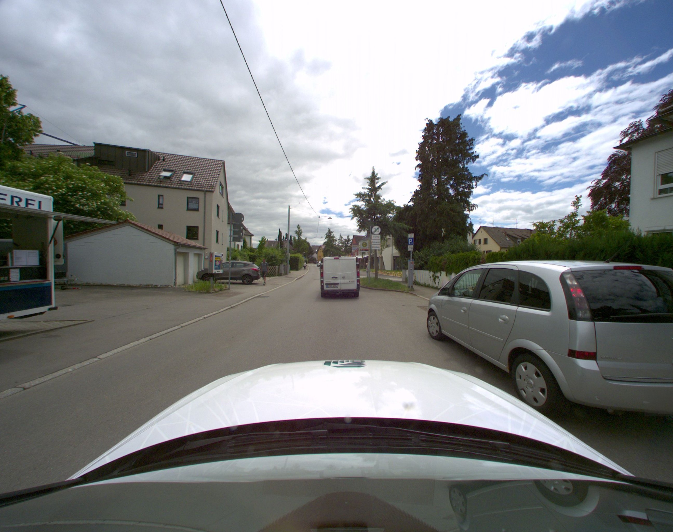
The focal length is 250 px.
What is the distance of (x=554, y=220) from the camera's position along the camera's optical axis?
9.51 metres

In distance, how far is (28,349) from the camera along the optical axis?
14.2 ft

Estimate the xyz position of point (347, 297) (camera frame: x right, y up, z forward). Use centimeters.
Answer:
(28, -154, 1197)

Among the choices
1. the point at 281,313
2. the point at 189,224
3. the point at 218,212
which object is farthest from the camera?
the point at 218,212

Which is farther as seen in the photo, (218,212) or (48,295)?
(218,212)

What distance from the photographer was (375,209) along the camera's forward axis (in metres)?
17.5

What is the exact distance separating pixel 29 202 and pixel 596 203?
4003cm

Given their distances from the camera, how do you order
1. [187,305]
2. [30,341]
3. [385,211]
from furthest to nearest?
[385,211]
[187,305]
[30,341]

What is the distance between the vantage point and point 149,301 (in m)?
9.34

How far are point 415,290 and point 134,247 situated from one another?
608 inches

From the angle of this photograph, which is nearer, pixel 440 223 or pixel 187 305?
pixel 187 305

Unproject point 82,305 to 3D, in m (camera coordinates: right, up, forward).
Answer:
(-8.68, -1.36, 8.44)

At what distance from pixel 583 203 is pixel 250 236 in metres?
63.7

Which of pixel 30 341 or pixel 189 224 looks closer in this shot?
pixel 30 341

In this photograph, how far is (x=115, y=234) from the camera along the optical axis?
12.9m

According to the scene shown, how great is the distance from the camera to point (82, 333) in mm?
5227

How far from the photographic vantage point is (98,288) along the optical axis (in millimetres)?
11957

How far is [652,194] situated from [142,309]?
61.2 ft

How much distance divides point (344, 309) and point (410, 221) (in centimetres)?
1505

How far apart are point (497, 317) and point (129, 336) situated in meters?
6.82

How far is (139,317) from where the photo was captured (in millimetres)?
6811

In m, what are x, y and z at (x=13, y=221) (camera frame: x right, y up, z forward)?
(-6.87, 0.88, 5.28)

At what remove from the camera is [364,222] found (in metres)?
17.5
